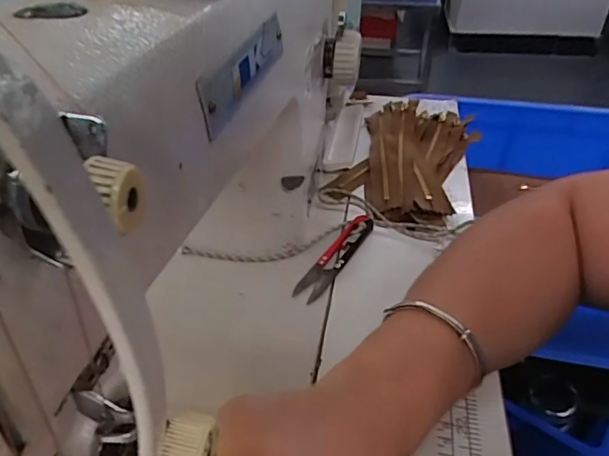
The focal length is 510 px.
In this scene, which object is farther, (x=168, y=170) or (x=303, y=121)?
(x=303, y=121)

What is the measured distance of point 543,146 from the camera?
815mm

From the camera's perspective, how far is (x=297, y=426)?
223mm

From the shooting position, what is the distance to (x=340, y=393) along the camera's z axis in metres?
0.245

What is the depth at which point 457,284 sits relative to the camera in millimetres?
312

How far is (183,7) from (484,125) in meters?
0.705

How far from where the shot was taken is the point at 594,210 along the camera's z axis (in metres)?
0.332

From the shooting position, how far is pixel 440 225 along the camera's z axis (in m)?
0.437

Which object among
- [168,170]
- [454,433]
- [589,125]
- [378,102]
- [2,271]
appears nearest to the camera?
[2,271]

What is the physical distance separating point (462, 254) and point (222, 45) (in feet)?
0.689

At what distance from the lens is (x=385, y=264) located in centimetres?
41.3

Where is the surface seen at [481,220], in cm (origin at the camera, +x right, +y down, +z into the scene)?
(12.3, -0.5, 36.4)

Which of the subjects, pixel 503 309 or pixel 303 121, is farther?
pixel 303 121

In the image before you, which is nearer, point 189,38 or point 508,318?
point 189,38

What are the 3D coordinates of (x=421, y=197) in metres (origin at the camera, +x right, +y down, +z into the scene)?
(0.103, -0.027, 0.458)

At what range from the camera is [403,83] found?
7.834ft

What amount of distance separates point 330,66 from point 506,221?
179 mm

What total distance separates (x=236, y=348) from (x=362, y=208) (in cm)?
17.4

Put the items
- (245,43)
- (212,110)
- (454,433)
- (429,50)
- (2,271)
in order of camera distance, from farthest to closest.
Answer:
1. (429,50)
2. (454,433)
3. (245,43)
4. (212,110)
5. (2,271)

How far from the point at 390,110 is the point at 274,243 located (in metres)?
0.273

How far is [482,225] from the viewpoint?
35.9 cm

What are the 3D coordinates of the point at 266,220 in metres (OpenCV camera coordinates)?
(-0.029, -0.006, 0.387)

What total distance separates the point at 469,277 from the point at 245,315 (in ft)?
0.502
